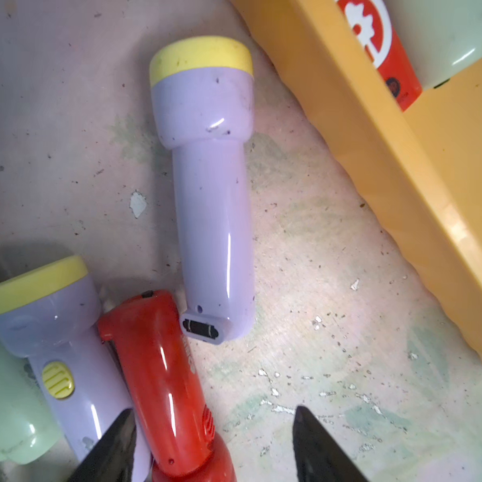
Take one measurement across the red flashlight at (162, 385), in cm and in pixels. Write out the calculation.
True size ≈ 3.4 cm
Endpoints: (132, 399), (195, 371)
Size in pixels = √((195 - 132)² + (399 - 371)²) = 69 px
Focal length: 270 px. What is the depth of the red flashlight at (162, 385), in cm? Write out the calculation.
Depth = focal length · true size / size in pixels = 270 · 3.4 / 69 = 13.3 cm
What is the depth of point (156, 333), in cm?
12.8
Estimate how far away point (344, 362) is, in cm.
17.4
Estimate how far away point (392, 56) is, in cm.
10.9
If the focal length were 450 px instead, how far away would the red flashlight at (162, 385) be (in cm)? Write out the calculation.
Depth = focal length · true size / size in pixels = 450 · 3.4 / 69 = 22.2 cm
